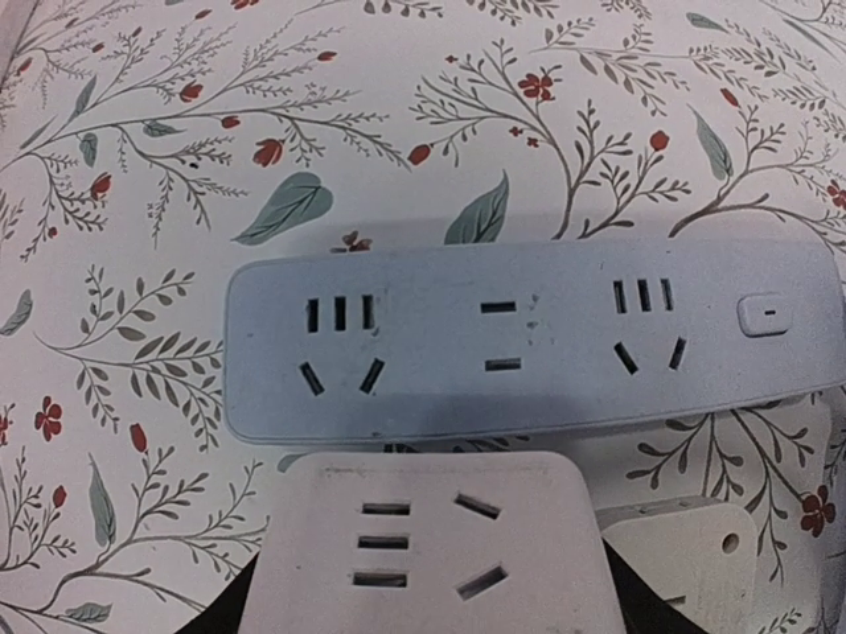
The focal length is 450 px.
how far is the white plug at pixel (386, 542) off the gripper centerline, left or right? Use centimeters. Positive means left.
0.7
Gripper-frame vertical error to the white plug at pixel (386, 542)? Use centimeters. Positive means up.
2.9
